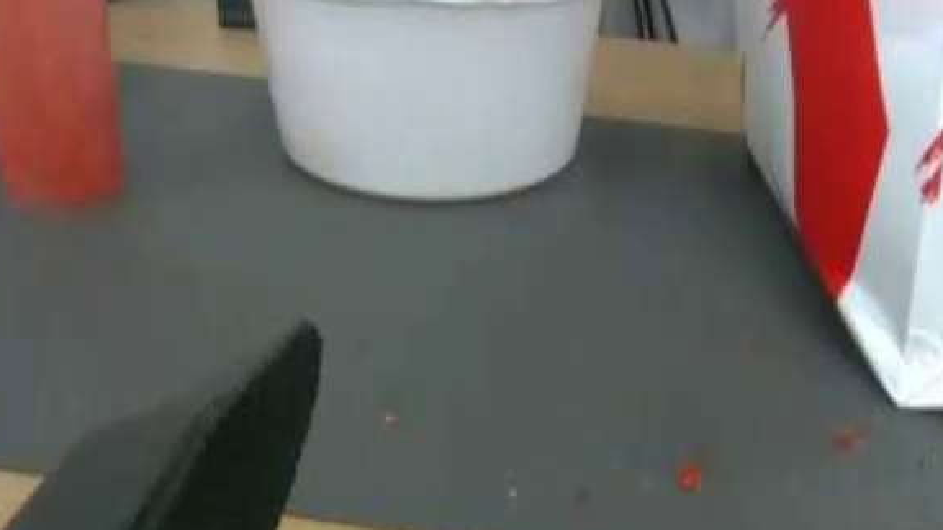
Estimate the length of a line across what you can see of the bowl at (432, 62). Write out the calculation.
Physical span ≈ 18.4 cm
Endpoints: (266, 53), (588, 71)
Span in the image = sqrt((588 - 266)^2 + (71 - 53)^2) = 323 px
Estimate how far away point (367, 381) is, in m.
0.32
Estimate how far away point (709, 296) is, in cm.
40.1
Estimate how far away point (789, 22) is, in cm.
35.8
